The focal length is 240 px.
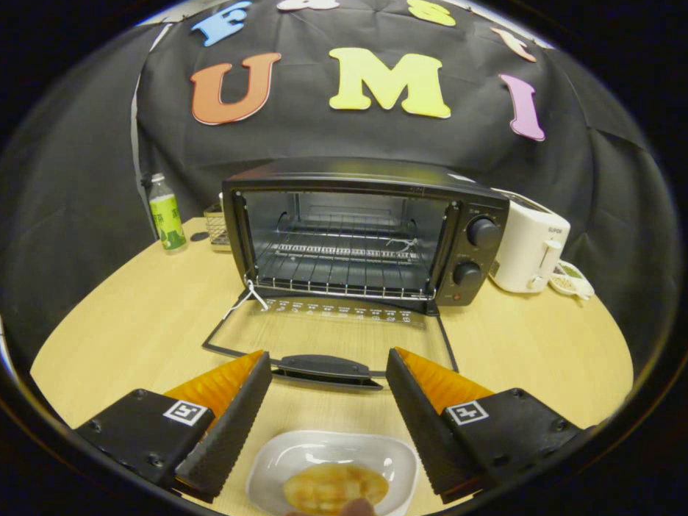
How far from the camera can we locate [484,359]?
0.760 ft

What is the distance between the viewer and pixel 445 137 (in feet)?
1.75

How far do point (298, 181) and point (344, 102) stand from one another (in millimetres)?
479

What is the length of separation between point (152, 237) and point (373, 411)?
0.90m

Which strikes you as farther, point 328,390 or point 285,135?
point 285,135

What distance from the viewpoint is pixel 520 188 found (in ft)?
1.94

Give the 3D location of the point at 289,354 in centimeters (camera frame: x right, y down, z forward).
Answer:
(-6.1, 12.6, 24.3)

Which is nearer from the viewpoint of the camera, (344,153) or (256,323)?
(256,323)

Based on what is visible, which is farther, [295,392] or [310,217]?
[310,217]

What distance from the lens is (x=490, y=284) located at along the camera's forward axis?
0.37 meters

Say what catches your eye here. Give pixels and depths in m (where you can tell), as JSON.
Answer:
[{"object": "small wire basket", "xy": [214, 225]}, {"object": "white dish", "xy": [332, 449]}, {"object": "white string", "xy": [264, 304]}, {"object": "white appliance", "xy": [527, 246], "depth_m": 0.292}, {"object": "small dish", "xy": [571, 280]}, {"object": "wooden table", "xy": [148, 324], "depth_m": 0.245}]

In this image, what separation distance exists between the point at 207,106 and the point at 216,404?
807 millimetres

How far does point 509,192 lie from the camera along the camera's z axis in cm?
42.1

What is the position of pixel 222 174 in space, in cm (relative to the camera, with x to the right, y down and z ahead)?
(-35.2, -28.3, 58.3)

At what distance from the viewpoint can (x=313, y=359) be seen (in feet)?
0.63

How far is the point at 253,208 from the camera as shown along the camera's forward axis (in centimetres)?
28.5

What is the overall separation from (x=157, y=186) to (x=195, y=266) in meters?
0.21

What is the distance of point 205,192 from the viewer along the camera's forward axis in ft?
2.01
